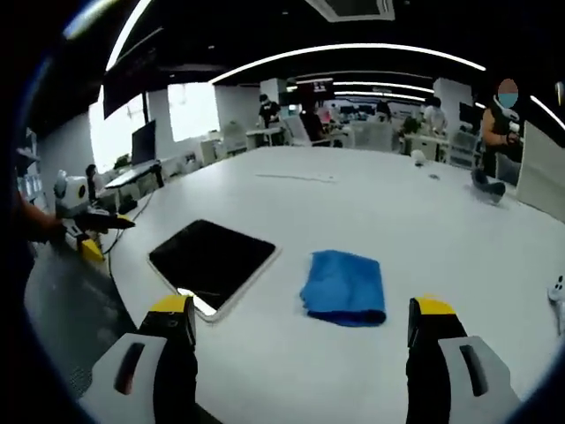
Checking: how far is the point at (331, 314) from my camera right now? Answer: The depth is 18.4 centimetres.
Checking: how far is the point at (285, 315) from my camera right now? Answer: The depth is 18.9 centimetres.
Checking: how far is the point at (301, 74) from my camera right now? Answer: The depth is 479.2 centimetres.
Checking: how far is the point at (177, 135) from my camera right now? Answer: The depth is 405.1 centimetres.
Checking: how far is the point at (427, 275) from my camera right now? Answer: The depth is 20.9 centimetres.
